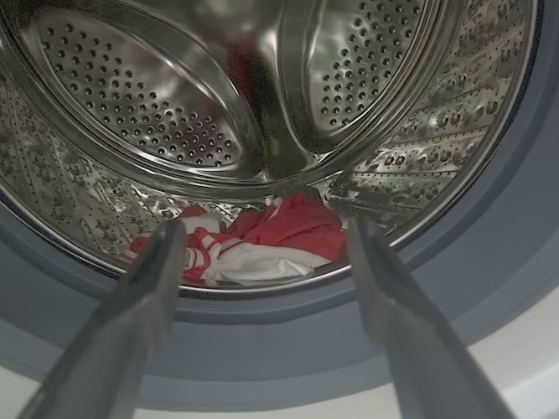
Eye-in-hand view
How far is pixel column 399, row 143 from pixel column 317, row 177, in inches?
5.0 inches.

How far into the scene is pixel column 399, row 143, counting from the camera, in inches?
21.3 inches.

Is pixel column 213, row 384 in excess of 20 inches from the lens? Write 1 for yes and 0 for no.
0

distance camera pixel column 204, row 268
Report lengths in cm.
33.4 centimeters.

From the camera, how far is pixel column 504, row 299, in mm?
213 millimeters.

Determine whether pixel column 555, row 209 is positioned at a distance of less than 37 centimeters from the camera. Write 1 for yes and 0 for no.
1

